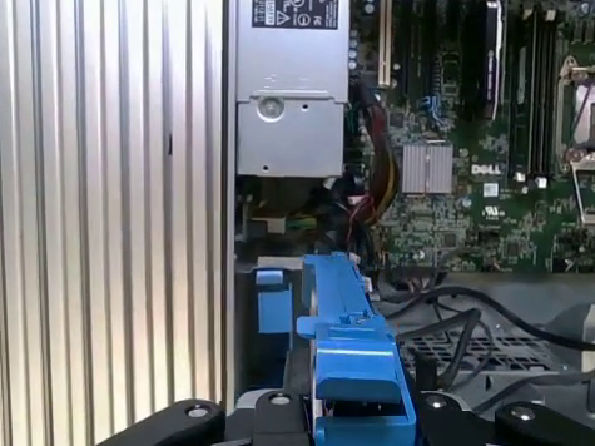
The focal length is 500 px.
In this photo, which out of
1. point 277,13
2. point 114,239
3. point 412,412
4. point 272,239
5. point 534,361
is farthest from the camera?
point 114,239

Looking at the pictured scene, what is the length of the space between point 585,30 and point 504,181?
0.15 metres

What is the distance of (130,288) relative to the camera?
1.607 ft

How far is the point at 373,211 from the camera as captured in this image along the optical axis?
1.284 feet

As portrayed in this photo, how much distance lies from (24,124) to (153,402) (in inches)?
11.83

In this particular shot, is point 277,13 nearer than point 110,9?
Yes

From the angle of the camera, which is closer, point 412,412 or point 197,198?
point 412,412

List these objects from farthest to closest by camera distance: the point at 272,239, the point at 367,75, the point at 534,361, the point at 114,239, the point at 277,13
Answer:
the point at 114,239 → the point at 367,75 → the point at 534,361 → the point at 272,239 → the point at 277,13

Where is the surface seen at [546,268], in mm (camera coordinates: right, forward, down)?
(233, 459, 43)

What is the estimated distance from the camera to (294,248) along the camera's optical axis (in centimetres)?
37.2

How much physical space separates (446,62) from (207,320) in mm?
331

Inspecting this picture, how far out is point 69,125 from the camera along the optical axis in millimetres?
477

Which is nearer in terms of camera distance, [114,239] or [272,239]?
[272,239]

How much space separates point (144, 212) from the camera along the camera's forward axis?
1.582 ft

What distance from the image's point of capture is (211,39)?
1.556 ft

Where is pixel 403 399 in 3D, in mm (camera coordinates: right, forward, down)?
(24, 114, 40)

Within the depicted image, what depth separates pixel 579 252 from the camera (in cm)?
45.6

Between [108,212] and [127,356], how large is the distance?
14.3 centimetres

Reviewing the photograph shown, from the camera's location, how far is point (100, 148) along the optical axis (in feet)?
1.57

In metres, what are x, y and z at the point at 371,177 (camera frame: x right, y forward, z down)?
(0.059, 0.397, -0.037)

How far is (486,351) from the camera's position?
42.5 cm

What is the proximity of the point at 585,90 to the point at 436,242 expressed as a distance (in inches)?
7.53

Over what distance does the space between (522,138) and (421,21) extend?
139 millimetres
